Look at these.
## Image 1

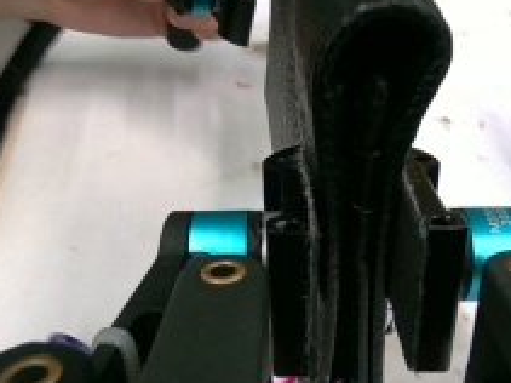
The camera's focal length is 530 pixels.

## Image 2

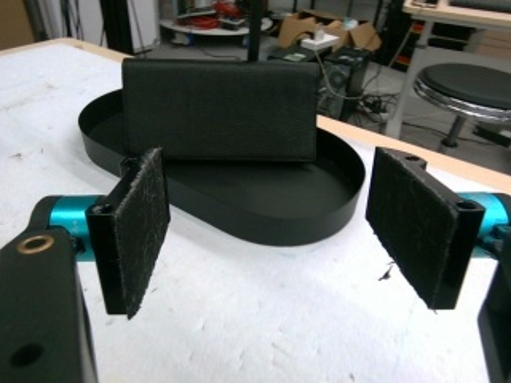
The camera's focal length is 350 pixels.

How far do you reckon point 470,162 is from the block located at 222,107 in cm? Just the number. 168.5
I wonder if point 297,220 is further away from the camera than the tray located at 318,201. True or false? False.
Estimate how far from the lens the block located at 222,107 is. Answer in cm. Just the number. 32.7
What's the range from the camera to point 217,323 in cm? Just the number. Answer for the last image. 21.1
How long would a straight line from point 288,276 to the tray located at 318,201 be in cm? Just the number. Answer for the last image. 9.0
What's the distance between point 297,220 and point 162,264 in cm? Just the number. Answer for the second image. 10.1
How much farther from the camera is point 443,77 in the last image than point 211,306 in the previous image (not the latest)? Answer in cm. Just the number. 90.1
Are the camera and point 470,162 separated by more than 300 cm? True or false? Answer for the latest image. False.
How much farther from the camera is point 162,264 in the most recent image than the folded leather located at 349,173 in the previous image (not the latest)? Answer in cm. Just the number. 15.8
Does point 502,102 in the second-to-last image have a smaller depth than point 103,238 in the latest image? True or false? False.
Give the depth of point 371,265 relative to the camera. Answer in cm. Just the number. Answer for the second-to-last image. 9.1
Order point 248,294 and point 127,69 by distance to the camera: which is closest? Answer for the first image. point 248,294
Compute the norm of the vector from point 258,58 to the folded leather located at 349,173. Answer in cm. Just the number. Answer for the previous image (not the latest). 32.3
